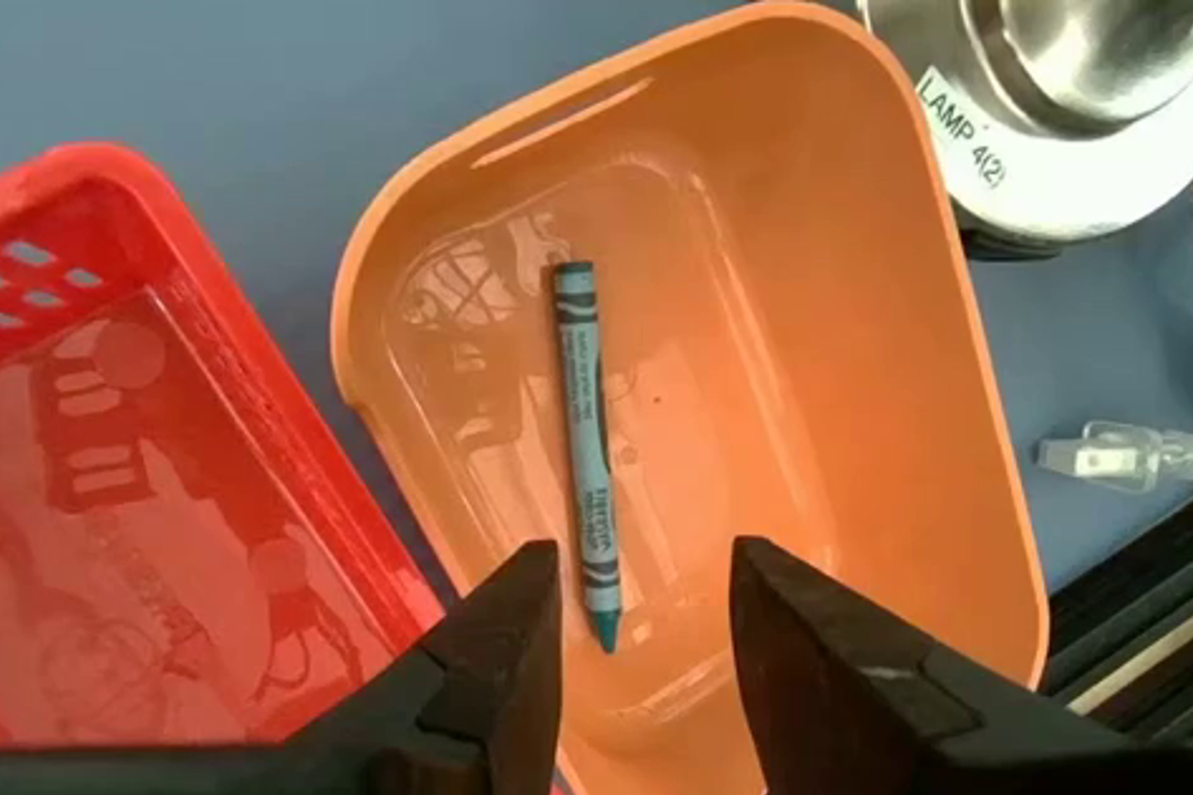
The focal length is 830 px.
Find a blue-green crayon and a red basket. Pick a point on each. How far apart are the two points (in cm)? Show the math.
Blue-green crayon: pixel (576, 276), depth ≈ 17.3 cm
Red basket: pixel (81, 556), depth ≈ 15.7 cm
Gap in the image plane ≈ 11.1 cm
Depth gap = 17.3 - 15.7 = 1.6 cm
Total distance = √(gap in the image plane² + depth gap²) = √(11.1² + 1.6²) = 11.2 cm
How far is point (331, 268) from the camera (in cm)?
16.3
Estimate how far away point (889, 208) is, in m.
0.15
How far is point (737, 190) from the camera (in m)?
0.18
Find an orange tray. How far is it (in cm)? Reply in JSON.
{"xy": [715, 165], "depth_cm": 17.6}
